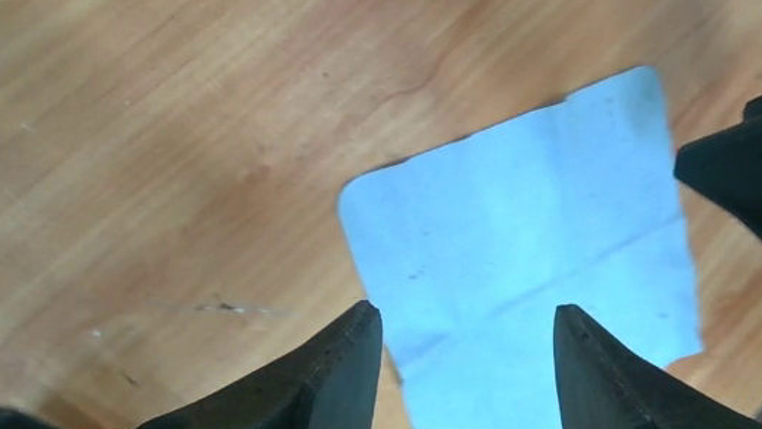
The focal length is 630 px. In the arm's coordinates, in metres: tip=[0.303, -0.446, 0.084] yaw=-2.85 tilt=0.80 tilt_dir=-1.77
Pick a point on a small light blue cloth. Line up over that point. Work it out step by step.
Small light blue cloth: at (525, 221)
Spot straight below the gripper: (379, 251)
Offset right in the picture ≈ 0.058 m
Offset up in the picture ≈ 0.008 m
Picture right, in the arm's axes = (cos(yaw), sin(yaw)) = (cos(-2.85), sin(-2.85)) = (-0.958, -0.287)
Picture up, in the arm's axes = (-sin(yaw), cos(yaw)) = (0.287, -0.958)
Move = offset right × picture right + offset up × picture up = 0.058 × (-0.958, -0.287) + 0.008 × (0.287, -0.958) = (-0.053, -0.024) m
Target = tip + move = (0.303, -0.446) + (-0.053, -0.024) = (0.250, -0.470) m
Length of the move = √((-0.053)² + (-0.024)²) = 0.058 m
Lined up before moving (within 0.02 m)? 0.058 ≥ 0.02, so no
